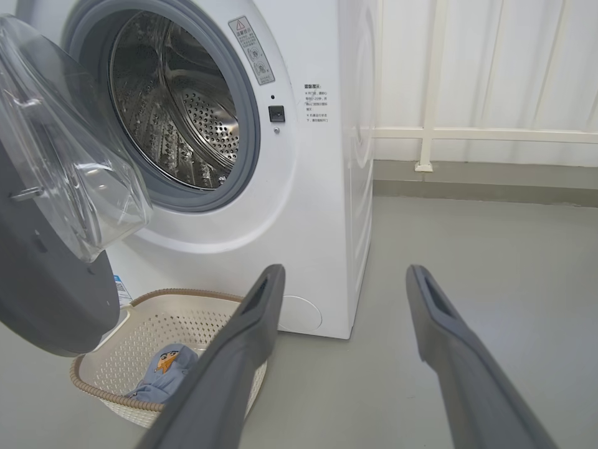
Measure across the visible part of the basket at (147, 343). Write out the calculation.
Physical size ≈ 23.0 cm
Endpoints: (104, 403), (188, 289)
Apparent size = √((188 - 104)² + (403 - 289)²) = 142 px
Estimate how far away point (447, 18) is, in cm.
102.0
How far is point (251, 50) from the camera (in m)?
0.385
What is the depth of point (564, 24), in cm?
94.4
